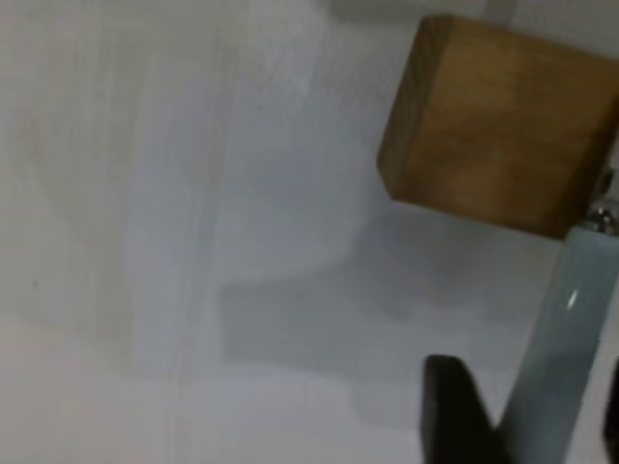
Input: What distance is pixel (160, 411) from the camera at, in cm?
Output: 15.9
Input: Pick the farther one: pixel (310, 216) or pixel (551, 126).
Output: pixel (310, 216)
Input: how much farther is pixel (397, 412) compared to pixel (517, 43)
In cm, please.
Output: 5.5
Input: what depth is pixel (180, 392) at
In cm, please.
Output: 15.8
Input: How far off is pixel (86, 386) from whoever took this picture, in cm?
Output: 15.7
